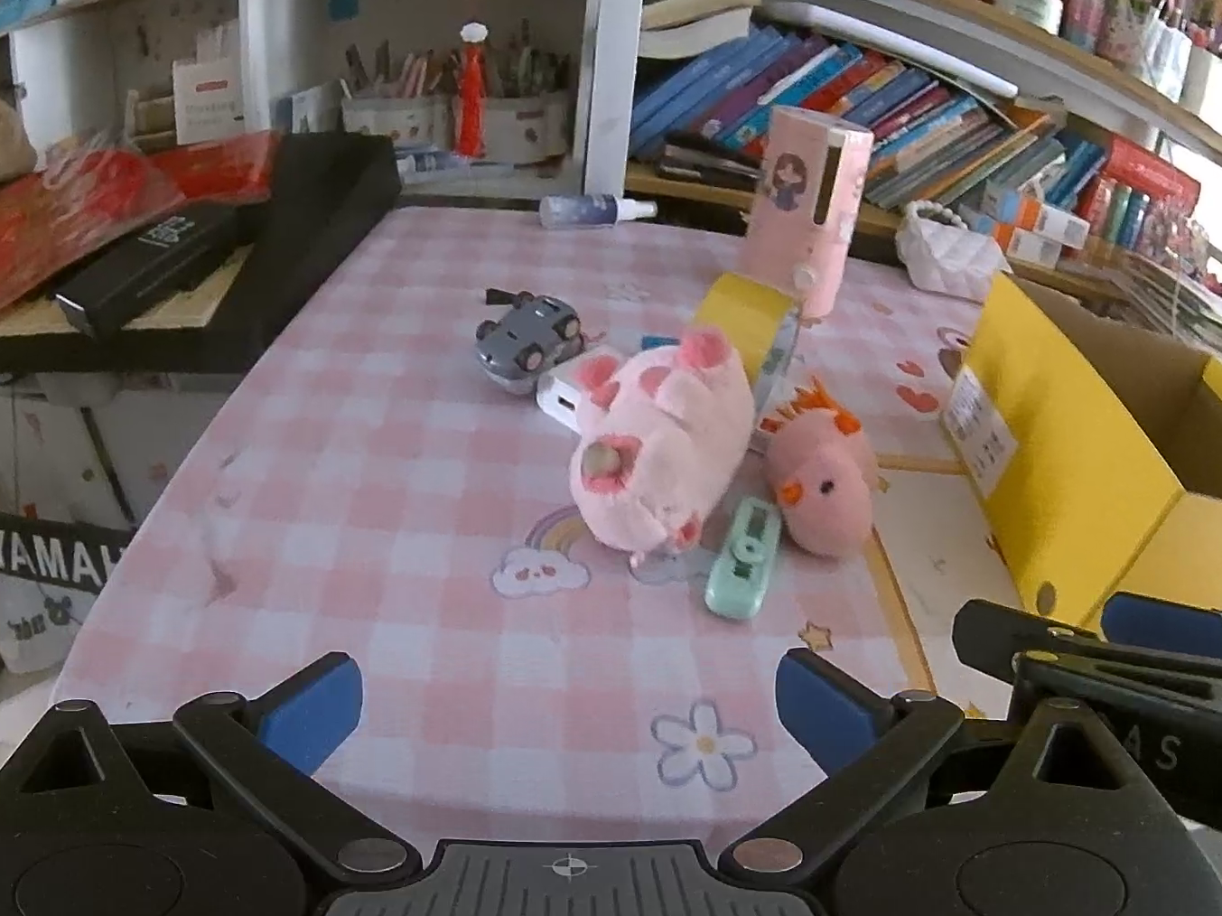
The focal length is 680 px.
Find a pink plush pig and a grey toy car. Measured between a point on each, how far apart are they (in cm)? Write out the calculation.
Pink plush pig: pixel (660, 450), depth ≈ 26.7 cm
Grey toy car: pixel (526, 337), depth ≈ 36.2 cm
Difference in the image plane ≈ 9.1 cm
Depth difference = 36.2 - 26.7 = 9.5 cm
Distance = √(difference in the image plane² + depth difference²) = √(9.1² + 9.5²) = 13.2 cm
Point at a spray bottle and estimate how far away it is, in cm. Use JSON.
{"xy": [592, 210], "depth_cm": 59.9}
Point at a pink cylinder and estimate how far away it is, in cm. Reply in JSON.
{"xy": [809, 205], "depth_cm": 44.1}
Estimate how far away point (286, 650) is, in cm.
24.7
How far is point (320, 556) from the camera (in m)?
0.285
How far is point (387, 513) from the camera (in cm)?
30.9
